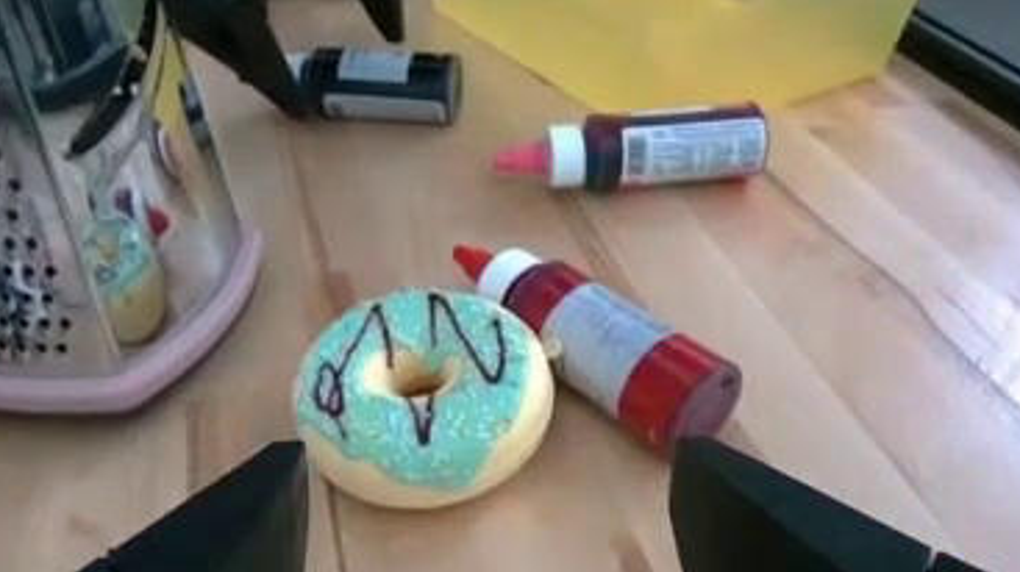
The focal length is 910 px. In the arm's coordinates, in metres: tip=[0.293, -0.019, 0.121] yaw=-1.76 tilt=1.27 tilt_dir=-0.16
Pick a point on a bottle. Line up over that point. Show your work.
Bottle: at (612, 354)
Going straight down, the gripper lands: below the picture
Error right in the picture ≈ 0.038 m
Error up in the picture ≈ 0.147 m
Picture right, in the arm's axes = (cos(yaw), sin(yaw)) = (cos(-1.76), sin(-1.76)) = (-0.188, -0.982)
Picture up, in the arm's axes = (-sin(yaw), cos(yaw)) = (0.982, -0.188)
Move = error right * picture right + error up * picture up = 0.038 * (-0.188, -0.982) + 0.147 * (0.982, -0.188) = (0.137, -0.065) m
Goal = tip + move = (0.293, -0.019) + (0.137, -0.065) = (0.430, -0.084) m
Distance to move = sqrt(0.137^2 + (-0.065)^2) = 0.152 m
Lined up to begin with (within 0.02 m)? 0.152 >= 0.02, so no
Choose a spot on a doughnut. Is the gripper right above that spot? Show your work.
Doughnut: at (429, 398)
Going straight down, the gripper lands: below the picture
Error right in the picture ≈ -0.020 m
Error up in the picture ≈ 0.129 m
Picture right, in the arm's axes = (cos(yaw), sin(yaw)) = (cos(-1.76), sin(-1.76)) = (-0.188, -0.982)
Picture up, in the arm's axes = (-sin(yaw), cos(yaw)) = (0.982, -0.188)
Move = error right * picture right + error up * picture up = -0.020 * (-0.188, -0.982) + 0.129 * (0.982, -0.188) = (0.130, -0.005) m
Goal = tip + move = (0.293, -0.019) + (0.130, -0.005) = (0.423, -0.024) m
Distance to move = sqrt(0.130^2 + (-0.005)^2) = 0.130 m
Lined up (within 0.02 m)? 0.130 >= 0.02, so no
